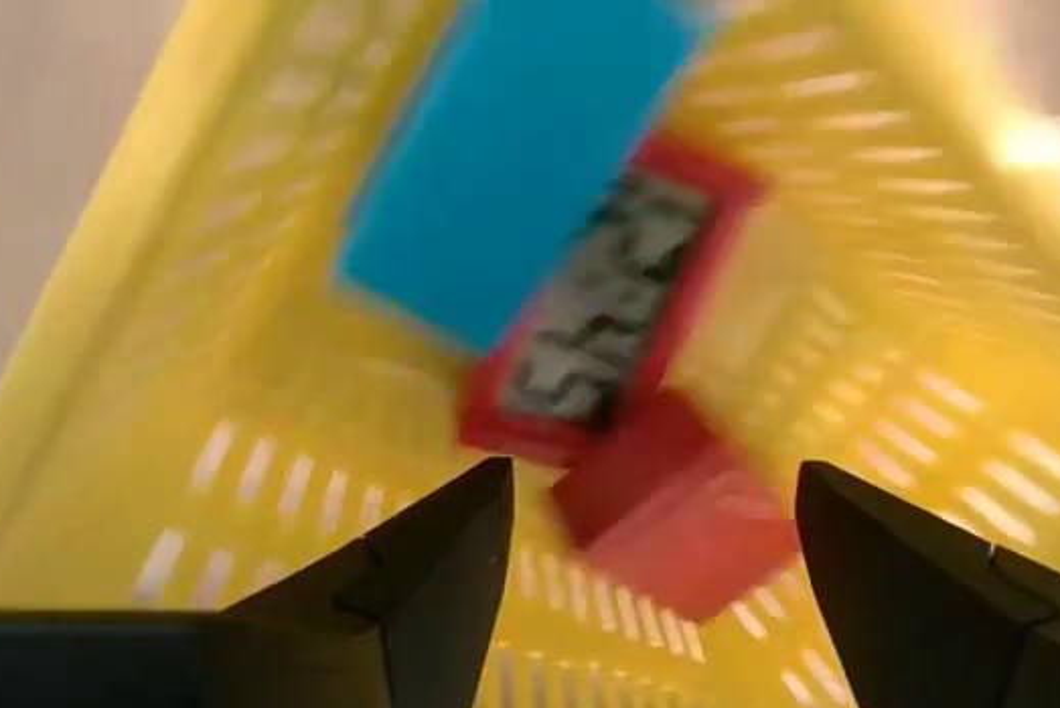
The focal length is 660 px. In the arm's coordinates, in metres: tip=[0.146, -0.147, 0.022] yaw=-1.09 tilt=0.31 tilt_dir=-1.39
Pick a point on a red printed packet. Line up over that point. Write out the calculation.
Red printed packet: pixel (607, 305)
Spot straight below the gripper: (599, 405)
Error right in the image ≈ 0.001 m
Error up in the image ≈ 0.021 m
Image right, in the arm's axes = (cos(yaw), sin(yaw)) = (cos(-1.09), sin(-1.09)) = (0.462, -0.887)
Image up, in the arm's axes = (-sin(yaw), cos(yaw)) = (0.887, 0.462)
Move = error right × image right + error up × image up = 0.001 × (0.462, -0.887) + 0.021 × (0.887, 0.462) = (0.019, 0.009) m
Target = tip + move = (0.146, -0.147) + (0.019, 0.009) = (0.165, -0.138) m
Distance to move = √(0.019² + 0.009²) = 0.021 m
Lined up already (within 0.02 m)? 0.021 ≥ 0.02, so no
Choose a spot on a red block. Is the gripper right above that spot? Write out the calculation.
Red block: pixel (677, 508)
Spot straight below the gripper: (599, 405)
Error right in the image ≈ 0.013 m
Error up in the image ≈ -0.019 m
Image right, in the arm's axes = (cos(yaw), sin(yaw)) = (cos(-1.09), sin(-1.09)) = (0.462, -0.887)
Image up, in the arm's axes = (-sin(yaw), cos(yaw)) = (0.887, 0.462)
Move = error right × image right + error up × image up = 0.013 × (0.462, -0.887) + (-0.019) × (0.887, 0.462) = (-0.011, -0.020) m
Target = tip + move = (0.146, -0.147) + (-0.011, -0.020) = (0.135, -0.167) m
Distance to move = √((-0.011)² + (-0.020)²) = 0.023 m
Lined up (within 0.02 m)? 0.023 ≥ 0.02, so no
